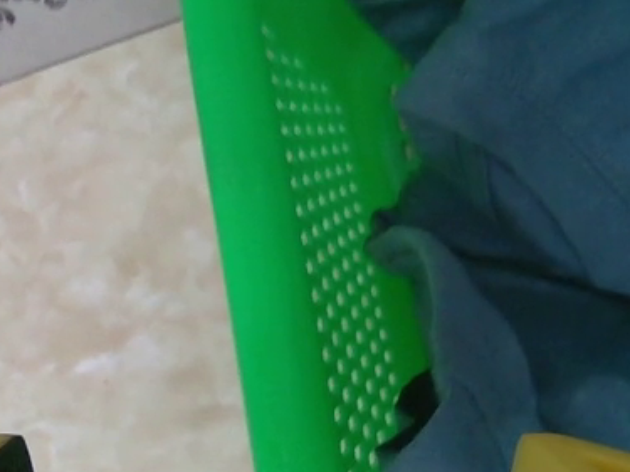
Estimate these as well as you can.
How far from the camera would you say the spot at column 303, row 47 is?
Around 19.5 centimetres.
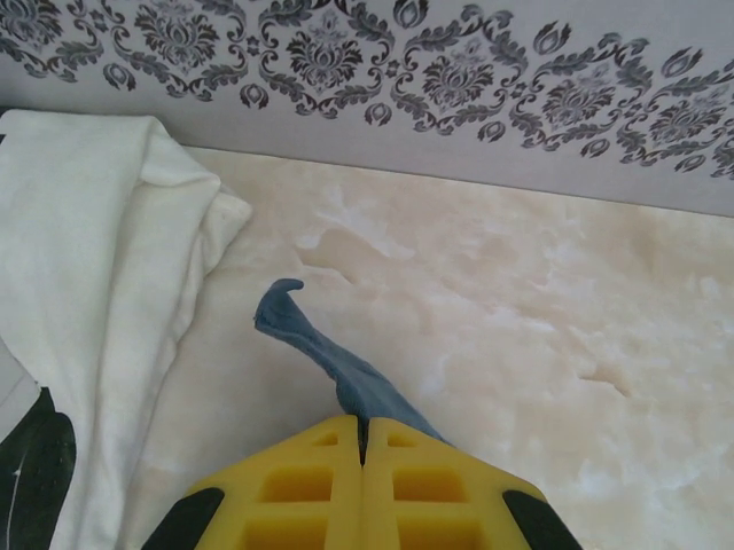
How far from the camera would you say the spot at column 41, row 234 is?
Around 18.0 centimetres.
